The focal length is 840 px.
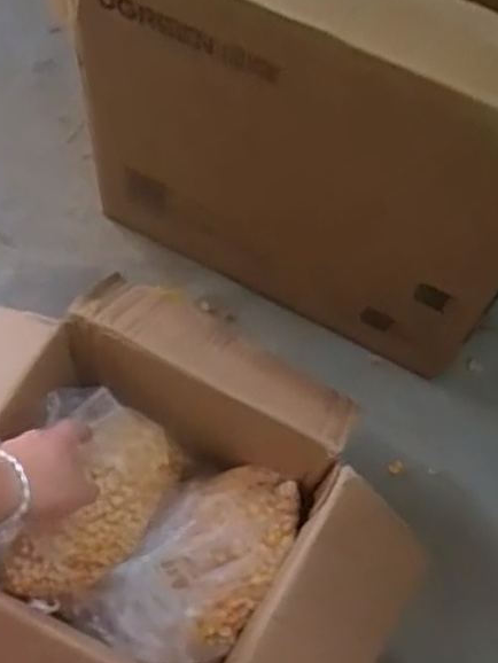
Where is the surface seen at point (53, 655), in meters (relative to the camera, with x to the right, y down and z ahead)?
(-0.139, 0.230, 0.555)

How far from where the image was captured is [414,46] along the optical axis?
1.846 feet

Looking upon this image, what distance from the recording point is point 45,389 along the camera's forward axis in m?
0.651

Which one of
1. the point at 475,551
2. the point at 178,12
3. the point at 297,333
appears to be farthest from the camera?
the point at 297,333

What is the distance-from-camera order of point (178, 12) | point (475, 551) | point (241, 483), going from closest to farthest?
point (178, 12) < point (241, 483) < point (475, 551)

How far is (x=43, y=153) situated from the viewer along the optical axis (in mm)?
901

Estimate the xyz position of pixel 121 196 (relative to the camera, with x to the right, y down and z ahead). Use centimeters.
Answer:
(-12.3, -12.1, 82.2)

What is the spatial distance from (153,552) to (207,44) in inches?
14.35

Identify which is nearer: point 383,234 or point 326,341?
point 383,234

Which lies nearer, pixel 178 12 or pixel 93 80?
pixel 178 12

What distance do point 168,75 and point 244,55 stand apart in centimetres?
7.9

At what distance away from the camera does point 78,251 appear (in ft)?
2.793

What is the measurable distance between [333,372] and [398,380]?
0.200ft

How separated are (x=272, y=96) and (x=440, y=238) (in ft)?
0.532

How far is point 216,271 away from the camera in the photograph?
0.857 metres

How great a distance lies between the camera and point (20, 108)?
0.927 metres

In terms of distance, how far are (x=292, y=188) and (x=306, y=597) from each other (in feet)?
1.073

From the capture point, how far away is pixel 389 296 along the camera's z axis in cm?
75.4

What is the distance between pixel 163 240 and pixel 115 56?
0.211 metres

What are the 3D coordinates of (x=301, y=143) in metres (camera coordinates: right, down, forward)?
(0.036, -0.132, 0.670)

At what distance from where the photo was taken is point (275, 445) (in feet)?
2.135

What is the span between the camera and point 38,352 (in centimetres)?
63.5

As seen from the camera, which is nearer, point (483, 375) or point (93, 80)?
point (93, 80)
